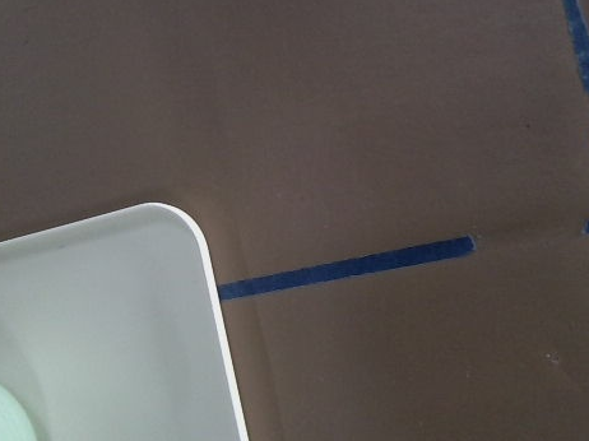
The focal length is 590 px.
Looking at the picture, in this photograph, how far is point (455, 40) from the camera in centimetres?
29.9

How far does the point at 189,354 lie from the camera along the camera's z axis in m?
0.363

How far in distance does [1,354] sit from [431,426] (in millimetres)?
288

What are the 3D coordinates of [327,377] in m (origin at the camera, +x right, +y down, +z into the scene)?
(0.018, 0.088, 0.337)

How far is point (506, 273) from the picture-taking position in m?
0.299

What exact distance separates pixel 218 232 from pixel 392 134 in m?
0.118

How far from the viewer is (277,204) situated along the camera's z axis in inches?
13.38

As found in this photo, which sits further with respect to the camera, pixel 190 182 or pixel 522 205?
pixel 190 182

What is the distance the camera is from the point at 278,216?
340 millimetres

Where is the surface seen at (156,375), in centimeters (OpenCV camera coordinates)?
(-8.5, 9.5, 37.2)

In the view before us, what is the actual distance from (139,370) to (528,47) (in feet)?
0.958

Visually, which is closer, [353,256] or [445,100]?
[445,100]

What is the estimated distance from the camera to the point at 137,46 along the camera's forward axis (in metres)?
0.365

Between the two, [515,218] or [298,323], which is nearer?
[515,218]

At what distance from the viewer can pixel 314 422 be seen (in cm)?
34.1

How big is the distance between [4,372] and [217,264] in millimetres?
179

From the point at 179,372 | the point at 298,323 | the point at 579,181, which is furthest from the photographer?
the point at 179,372

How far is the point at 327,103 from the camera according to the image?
0.325 m

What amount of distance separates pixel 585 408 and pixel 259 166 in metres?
0.212

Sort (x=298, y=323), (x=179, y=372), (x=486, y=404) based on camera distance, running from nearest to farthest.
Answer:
1. (x=486, y=404)
2. (x=298, y=323)
3. (x=179, y=372)

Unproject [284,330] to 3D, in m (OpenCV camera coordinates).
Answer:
(-0.005, 0.063, 0.344)

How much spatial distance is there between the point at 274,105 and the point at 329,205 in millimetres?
66

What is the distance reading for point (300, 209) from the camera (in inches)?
13.20
